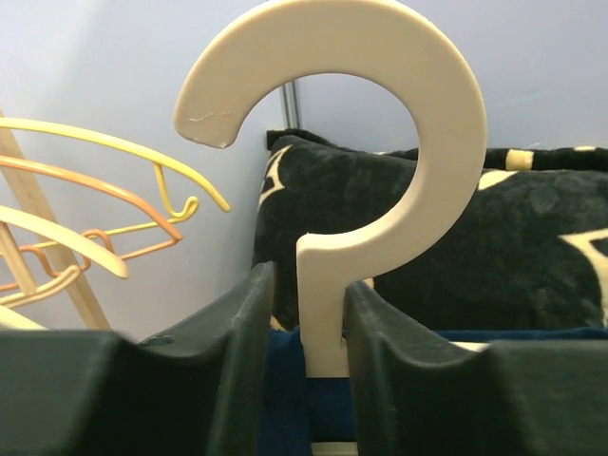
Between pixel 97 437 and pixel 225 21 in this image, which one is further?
pixel 225 21

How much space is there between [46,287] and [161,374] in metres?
0.260

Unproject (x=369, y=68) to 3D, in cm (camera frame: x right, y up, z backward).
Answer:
(1.4, 4.0, -9.0)

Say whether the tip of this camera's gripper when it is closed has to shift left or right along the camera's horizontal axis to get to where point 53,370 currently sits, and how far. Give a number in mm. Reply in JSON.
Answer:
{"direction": "left", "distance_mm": 22}

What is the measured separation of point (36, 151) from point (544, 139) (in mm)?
702

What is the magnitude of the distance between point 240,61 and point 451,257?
40.9 cm

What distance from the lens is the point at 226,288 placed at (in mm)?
789

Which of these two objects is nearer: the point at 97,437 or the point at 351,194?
the point at 97,437

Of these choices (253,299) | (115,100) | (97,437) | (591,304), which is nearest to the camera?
(97,437)

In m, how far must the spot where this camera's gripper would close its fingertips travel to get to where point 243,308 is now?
0.054

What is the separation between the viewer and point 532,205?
1.399 ft

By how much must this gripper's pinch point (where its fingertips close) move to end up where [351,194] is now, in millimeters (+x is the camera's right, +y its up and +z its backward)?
(61, 73, -400)

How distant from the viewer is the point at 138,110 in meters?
0.565

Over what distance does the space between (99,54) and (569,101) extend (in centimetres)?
65.2

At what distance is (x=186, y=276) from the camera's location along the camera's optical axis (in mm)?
702

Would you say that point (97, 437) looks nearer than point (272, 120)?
Yes

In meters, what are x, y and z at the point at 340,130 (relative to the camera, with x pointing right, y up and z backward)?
(0.062, 0.204, -0.752)

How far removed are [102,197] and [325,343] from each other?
53.2cm

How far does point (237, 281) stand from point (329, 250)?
722 mm

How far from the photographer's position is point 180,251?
0.677m

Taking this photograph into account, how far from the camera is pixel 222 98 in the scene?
0.303ft

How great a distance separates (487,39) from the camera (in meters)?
0.530

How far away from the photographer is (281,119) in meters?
0.797

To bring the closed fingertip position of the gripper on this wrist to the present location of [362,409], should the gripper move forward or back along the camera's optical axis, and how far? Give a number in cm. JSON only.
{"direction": "back", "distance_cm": 5.1}

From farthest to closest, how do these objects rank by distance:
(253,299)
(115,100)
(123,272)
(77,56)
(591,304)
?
(115,100) > (77,56) > (591,304) > (123,272) > (253,299)

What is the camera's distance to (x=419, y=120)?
9.6 cm

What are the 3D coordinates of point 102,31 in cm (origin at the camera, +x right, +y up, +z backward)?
(-28.6, 27.5, -50.4)
